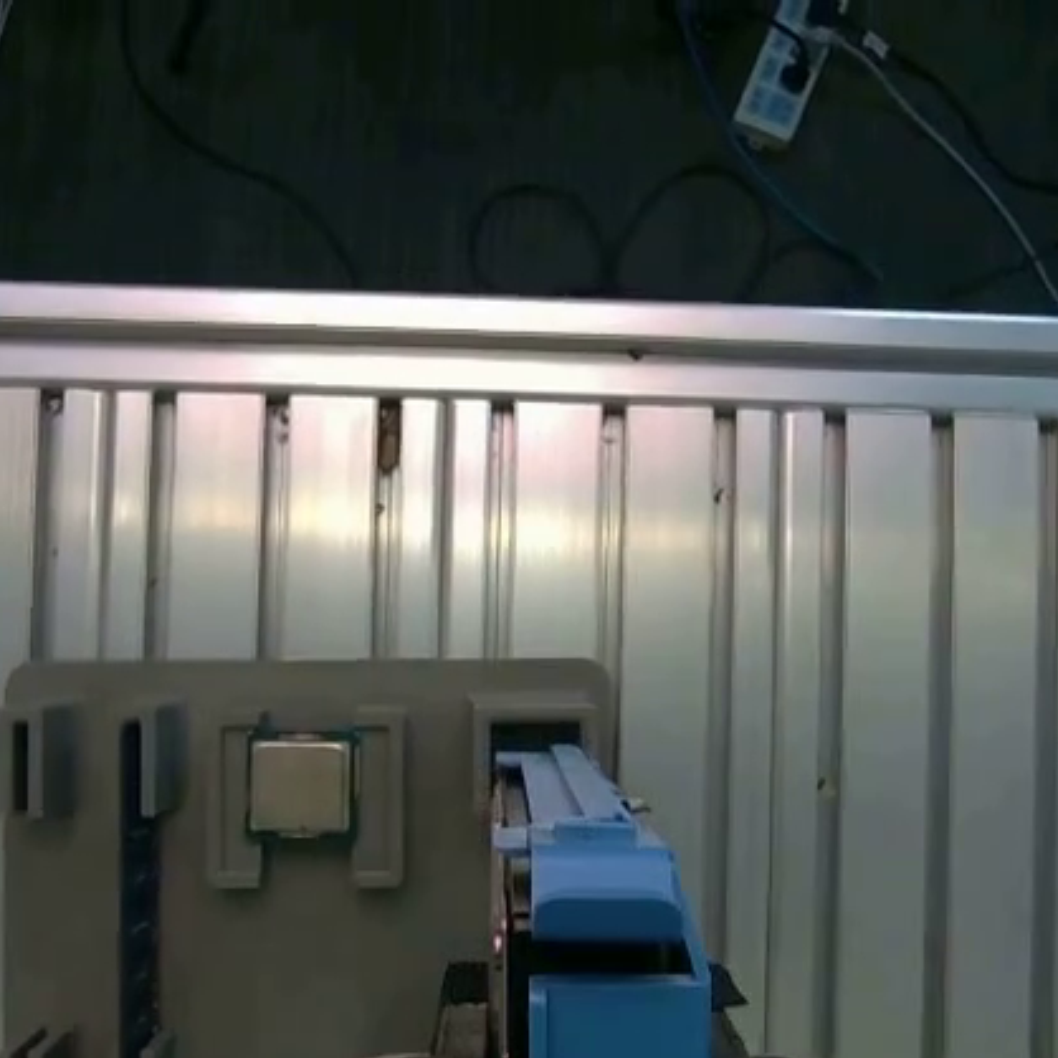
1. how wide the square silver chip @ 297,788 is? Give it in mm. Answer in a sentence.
For the square silver chip @ 297,788, the width is 34 mm.
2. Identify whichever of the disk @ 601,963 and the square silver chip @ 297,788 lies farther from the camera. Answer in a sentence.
Depth comparison of the disk @ 601,963 and the square silver chip @ 297,788: the farther is the square silver chip.
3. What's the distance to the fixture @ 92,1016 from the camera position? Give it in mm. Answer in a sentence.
The fixture @ 92,1016 appears at a camera distance of 339 mm.
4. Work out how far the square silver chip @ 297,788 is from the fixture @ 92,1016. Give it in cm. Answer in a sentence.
A string stretched from the square silver chip @ 297,788 to the fixture @ 92,1016 would measure 10.8 cm.
